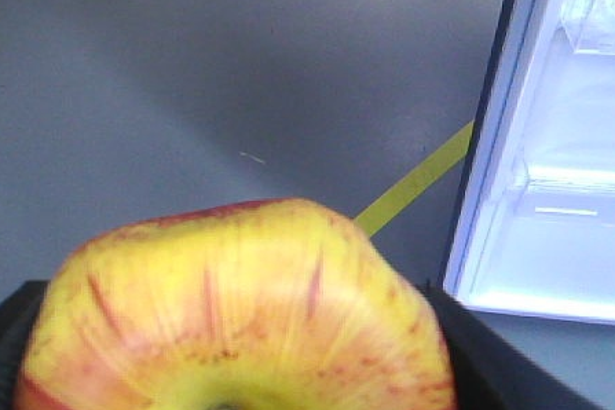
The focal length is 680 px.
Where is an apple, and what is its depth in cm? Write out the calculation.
Position in the image: (230, 359)
Edges: (25, 357), (447, 357)
Apparent size = 447 − 25 = 422 px
Actual size ≈ 5.6 cm
Depth = focal length × actual size / apparent size = 680 × 5.6 / 422 = 9.0 cm
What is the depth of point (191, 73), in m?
1.788
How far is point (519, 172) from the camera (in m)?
0.896
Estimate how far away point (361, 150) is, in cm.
154.8
